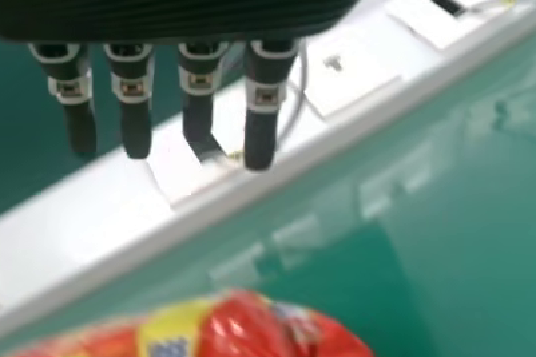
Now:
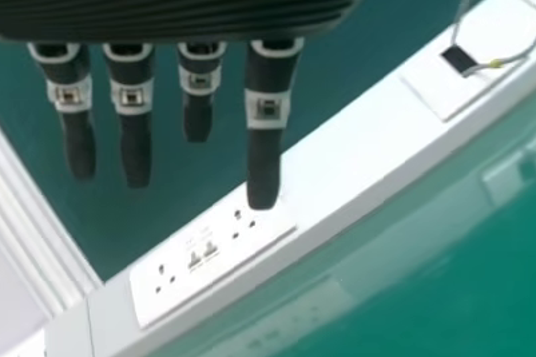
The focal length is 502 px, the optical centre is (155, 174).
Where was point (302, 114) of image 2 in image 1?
[33, 176]
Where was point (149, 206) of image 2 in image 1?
out of view
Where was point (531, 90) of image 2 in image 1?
[275, 194]
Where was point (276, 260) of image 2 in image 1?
out of view
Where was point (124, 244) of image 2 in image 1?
out of view
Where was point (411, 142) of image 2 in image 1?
[132, 231]
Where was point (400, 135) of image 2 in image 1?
[124, 221]
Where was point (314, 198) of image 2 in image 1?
[25, 275]
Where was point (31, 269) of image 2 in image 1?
out of view
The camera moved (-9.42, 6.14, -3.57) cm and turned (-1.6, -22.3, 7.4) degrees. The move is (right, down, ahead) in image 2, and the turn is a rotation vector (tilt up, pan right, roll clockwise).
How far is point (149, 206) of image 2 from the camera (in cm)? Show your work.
In image 1: out of view, so can't triangulate
Estimated depth ≈ 67.2 cm
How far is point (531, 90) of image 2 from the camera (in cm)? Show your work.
In image 1: (275, 194)
Lens distortion: too large to triangulate
Estimated depth ≈ 39.5 cm
